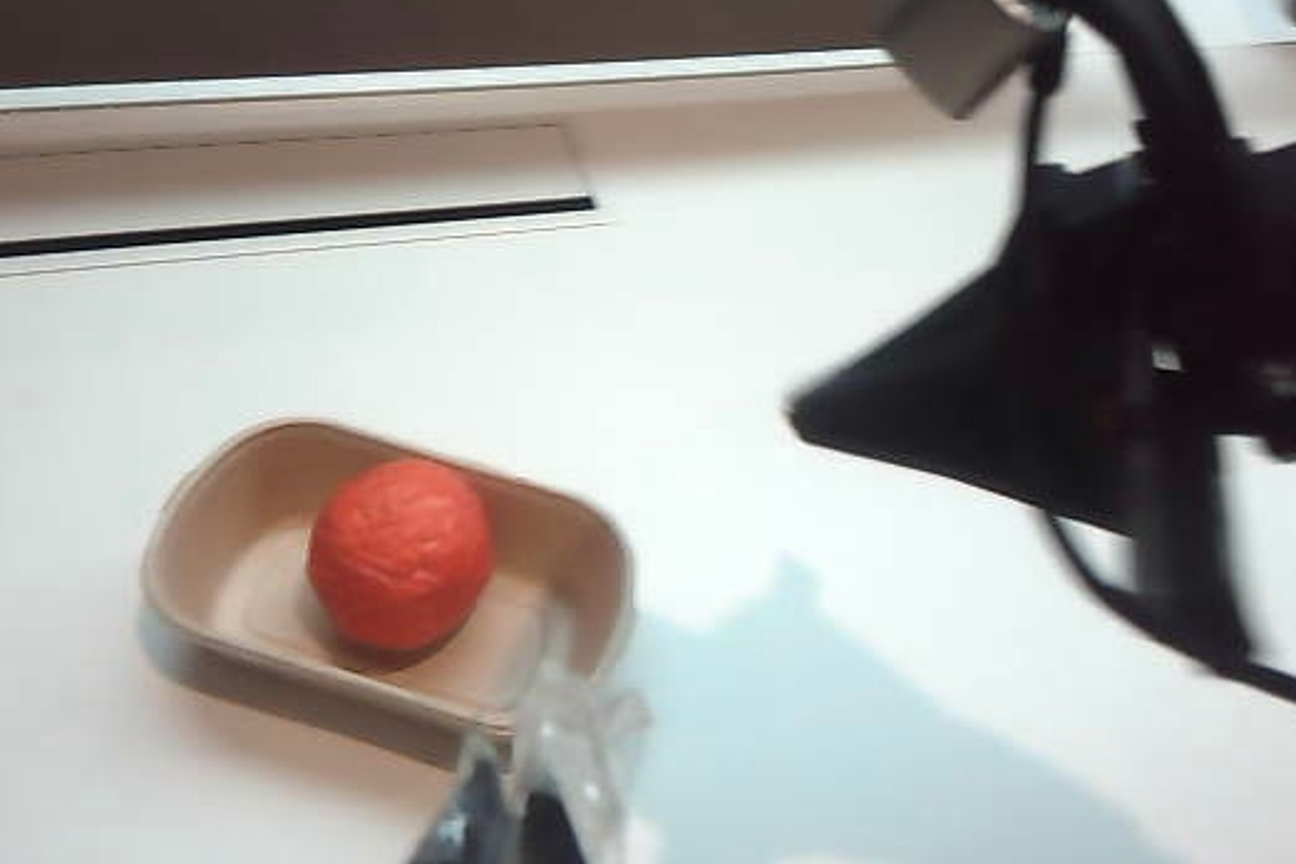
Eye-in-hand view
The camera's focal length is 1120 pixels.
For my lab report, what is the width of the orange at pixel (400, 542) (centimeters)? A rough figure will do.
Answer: approx. 7 centimeters
